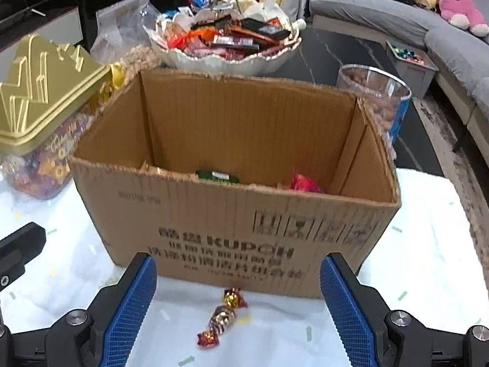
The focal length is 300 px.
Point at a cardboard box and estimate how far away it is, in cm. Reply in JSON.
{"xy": [234, 191], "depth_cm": 17.9}
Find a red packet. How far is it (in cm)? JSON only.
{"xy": [306, 182], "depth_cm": 31.9}
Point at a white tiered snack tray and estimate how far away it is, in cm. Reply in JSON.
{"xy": [228, 38], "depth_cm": 46.1}
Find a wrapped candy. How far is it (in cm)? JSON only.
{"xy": [221, 316], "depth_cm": 24.7}
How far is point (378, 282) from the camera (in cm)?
28.8
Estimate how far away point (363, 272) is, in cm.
29.8
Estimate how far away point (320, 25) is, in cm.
165.7
